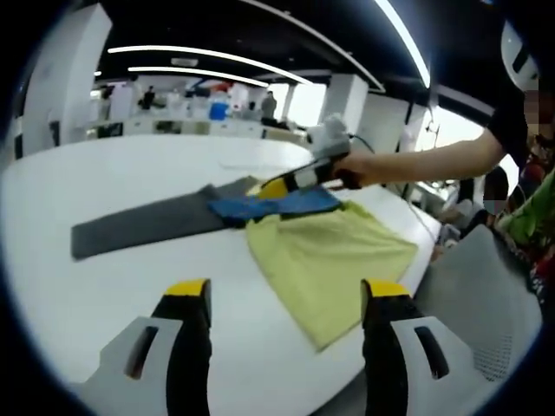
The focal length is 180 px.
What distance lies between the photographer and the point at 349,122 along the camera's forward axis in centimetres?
414.4

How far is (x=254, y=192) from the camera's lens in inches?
17.21

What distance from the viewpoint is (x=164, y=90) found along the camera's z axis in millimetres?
4223

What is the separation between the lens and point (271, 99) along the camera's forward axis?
4.327 m

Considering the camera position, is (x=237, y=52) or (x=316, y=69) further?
(x=316, y=69)

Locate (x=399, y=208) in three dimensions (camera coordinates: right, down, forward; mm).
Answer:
(458, 15, 634)

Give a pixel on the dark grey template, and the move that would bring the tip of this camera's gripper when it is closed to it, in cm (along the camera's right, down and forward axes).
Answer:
(143,224), offset (-22.9, -1.9, 11.2)

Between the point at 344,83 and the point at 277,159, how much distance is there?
4.395m

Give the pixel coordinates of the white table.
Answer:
(130, 173)

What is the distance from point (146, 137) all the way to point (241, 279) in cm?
99.1

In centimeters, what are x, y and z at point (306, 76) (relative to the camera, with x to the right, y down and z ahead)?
(68.9, -399.9, 473.4)

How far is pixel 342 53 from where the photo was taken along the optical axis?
252.5 cm

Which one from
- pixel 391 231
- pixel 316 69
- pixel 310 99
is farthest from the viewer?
pixel 310 99

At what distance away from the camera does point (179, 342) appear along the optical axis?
1.86 inches

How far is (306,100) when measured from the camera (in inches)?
202.05

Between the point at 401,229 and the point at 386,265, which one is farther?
the point at 401,229

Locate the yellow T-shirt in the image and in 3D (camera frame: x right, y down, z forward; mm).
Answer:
(334,251), at (86, 81, 303)

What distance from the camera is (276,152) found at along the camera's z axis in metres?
0.955

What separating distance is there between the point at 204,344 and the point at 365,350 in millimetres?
81

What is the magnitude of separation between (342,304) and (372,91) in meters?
5.722
